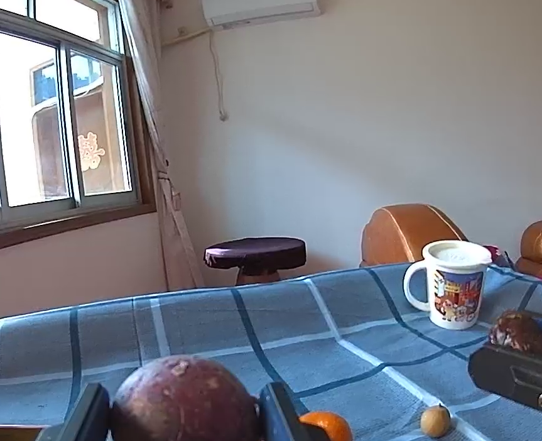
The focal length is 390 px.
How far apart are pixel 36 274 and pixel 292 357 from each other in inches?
52.63

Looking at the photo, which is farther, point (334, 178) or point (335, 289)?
point (334, 178)

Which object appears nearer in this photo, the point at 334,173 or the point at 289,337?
the point at 289,337

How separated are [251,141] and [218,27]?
0.901 m

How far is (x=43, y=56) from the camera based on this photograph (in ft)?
5.247

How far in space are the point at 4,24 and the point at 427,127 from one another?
250.0 cm

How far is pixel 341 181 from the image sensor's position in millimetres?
2582

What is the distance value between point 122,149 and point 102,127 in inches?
7.68

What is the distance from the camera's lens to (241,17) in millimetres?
2459

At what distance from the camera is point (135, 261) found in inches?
84.30

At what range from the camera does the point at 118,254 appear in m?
1.968

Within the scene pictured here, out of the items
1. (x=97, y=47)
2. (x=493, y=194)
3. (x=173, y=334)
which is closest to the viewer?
(x=173, y=334)

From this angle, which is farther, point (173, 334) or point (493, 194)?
point (493, 194)

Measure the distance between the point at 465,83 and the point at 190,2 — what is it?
2.039 m

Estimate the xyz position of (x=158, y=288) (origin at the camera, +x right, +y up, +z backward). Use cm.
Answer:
(-72.1, -43.0, -237.0)

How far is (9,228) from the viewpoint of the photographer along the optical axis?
125.8cm

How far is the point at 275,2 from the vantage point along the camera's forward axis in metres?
2.374

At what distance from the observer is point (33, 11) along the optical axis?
1445mm

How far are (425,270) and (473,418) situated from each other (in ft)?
0.917

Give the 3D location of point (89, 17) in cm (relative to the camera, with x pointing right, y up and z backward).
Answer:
(-109.5, 143.0, -212.5)

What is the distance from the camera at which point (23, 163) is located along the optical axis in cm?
145.6

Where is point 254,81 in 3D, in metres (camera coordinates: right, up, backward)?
(-0.075, 0.976, -2.588)

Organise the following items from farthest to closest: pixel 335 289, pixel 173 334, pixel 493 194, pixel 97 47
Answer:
1. pixel 493 194
2. pixel 97 47
3. pixel 335 289
4. pixel 173 334
